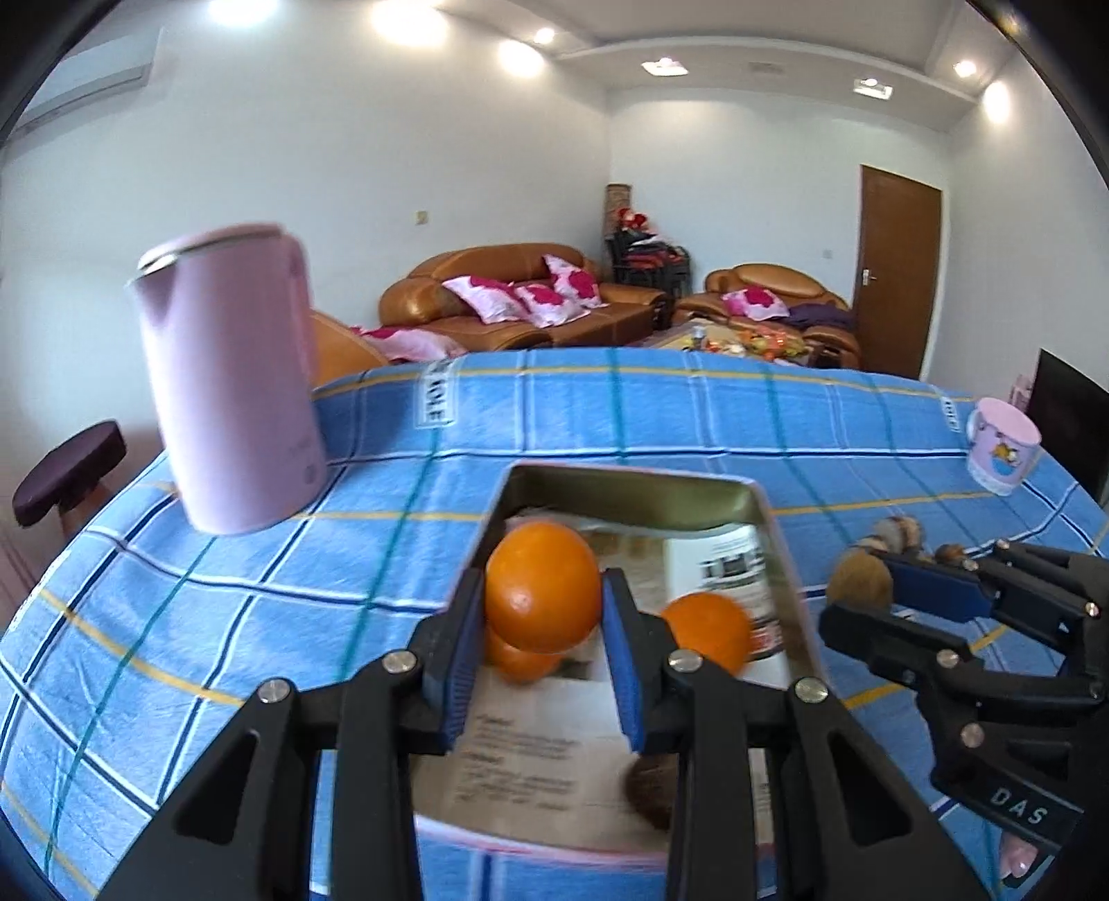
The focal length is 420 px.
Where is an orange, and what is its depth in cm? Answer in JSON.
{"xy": [540, 574], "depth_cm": 10.9}
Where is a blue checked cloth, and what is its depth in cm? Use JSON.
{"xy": [394, 514], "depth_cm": 28.0}
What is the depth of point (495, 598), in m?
0.108
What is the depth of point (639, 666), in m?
0.078
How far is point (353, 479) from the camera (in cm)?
32.0
